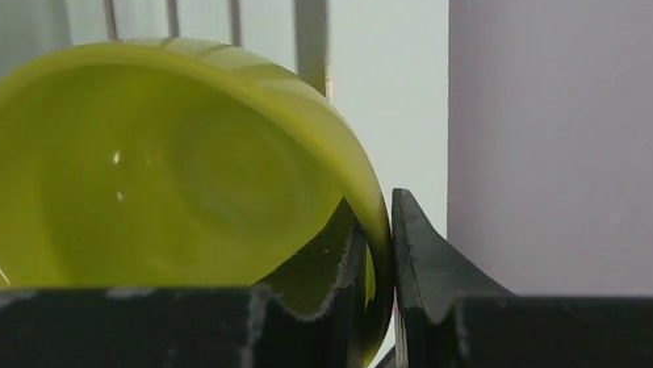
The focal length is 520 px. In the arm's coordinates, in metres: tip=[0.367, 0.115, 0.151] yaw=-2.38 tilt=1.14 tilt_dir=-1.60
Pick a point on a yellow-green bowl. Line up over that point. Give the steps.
Yellow-green bowl: pixel (149, 162)
Spot straight below the gripper: (309, 187)
Offset right in the picture ≈ -0.028 m
Offset up in the picture ≈ 0.009 m
Picture right, in the arm's axes = (cos(yaw), sin(yaw)) = (cos(-2.38), sin(-2.38)) = (-0.724, -0.690)
Picture up, in the arm's axes = (-sin(yaw), cos(yaw)) = (0.690, -0.724)
Move = offset right × picture right + offset up × picture up = -0.028 × (-0.724, -0.690) + 0.009 × (0.690, -0.724) = (0.026, 0.013) m
Goal = tip + move = (0.367, 0.115) + (0.026, 0.013) = (0.393, 0.128) m
Length of the move = √(0.026² + 0.013²) = 0.029 m
Lined up already (within 0.02 m)? 0.029 ≥ 0.02, so no
